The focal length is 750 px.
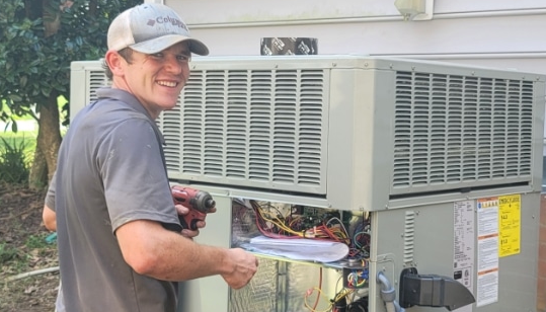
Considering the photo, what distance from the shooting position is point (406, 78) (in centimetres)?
278

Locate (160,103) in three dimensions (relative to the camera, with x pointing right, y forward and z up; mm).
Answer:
(-359, 2386, 166)

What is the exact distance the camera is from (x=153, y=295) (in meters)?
2.27

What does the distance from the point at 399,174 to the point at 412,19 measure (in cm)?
206

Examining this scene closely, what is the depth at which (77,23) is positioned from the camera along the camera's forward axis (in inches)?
272

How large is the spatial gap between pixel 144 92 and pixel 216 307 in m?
1.14

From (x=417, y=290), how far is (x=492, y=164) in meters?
0.78

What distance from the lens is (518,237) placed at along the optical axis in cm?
341

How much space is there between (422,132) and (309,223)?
1.94ft

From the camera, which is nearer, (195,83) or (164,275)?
(164,275)

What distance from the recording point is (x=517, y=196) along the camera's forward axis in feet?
11.2

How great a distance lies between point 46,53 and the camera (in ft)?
21.4

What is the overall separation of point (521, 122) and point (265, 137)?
1269 millimetres

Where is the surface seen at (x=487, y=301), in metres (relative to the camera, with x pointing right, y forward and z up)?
(0.94, 3.24, -0.63)

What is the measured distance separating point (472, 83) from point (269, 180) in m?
0.95

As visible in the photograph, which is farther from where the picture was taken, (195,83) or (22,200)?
(22,200)

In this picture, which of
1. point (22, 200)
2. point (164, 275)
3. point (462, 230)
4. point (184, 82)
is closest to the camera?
point (164, 275)

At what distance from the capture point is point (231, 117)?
119 inches

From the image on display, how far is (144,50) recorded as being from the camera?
7.63ft

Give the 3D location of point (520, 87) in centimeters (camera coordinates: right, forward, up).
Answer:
(113, 340, 31)

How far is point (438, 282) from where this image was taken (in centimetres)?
280

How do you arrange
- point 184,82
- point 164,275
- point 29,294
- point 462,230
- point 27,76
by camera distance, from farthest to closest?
point 27,76 > point 29,294 > point 462,230 > point 184,82 > point 164,275
